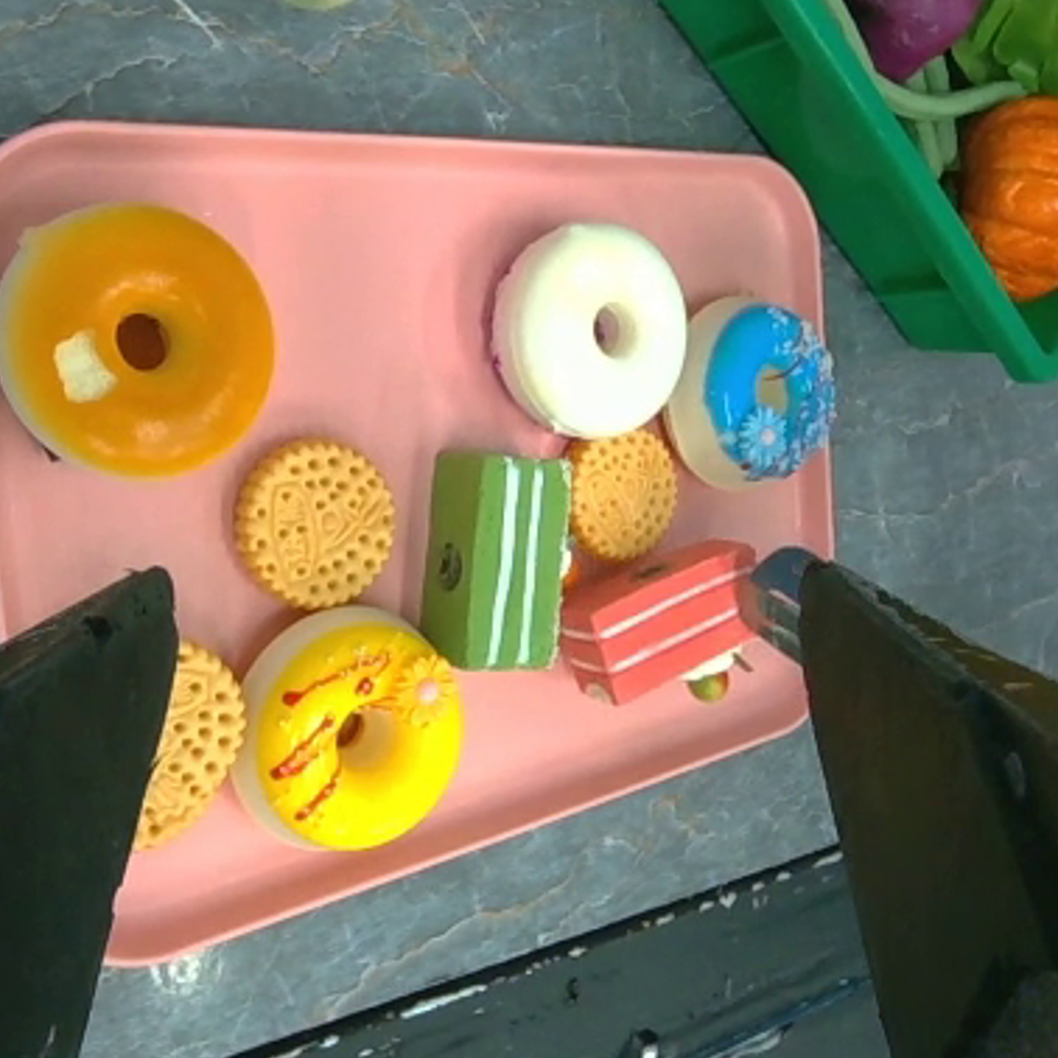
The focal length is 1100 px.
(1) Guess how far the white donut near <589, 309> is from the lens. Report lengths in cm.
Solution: 33.8 centimetres
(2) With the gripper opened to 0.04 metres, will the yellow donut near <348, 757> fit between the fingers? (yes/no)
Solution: No
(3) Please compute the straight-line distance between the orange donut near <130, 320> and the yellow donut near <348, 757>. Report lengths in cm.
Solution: 13.4 centimetres
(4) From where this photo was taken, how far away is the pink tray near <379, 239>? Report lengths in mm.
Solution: 330 millimetres
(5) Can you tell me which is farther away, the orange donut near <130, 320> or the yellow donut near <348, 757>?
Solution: The yellow donut
